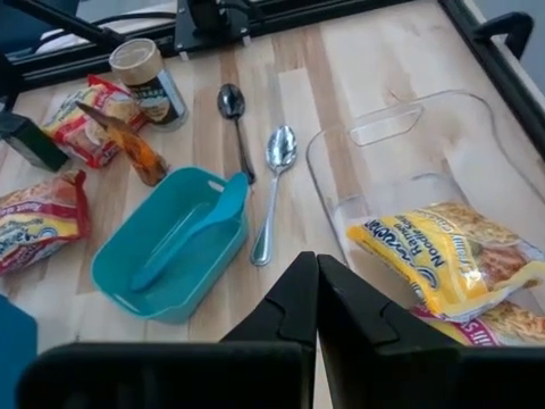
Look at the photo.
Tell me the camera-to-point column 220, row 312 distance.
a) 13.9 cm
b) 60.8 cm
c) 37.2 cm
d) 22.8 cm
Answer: c
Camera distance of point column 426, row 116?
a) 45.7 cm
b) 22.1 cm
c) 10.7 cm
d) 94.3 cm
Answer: a
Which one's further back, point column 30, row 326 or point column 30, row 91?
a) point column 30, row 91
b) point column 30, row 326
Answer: a
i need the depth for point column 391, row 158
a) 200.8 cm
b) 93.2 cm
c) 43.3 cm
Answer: c
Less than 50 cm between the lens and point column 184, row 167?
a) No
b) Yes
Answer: b
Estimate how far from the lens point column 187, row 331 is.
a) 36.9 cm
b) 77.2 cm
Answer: a
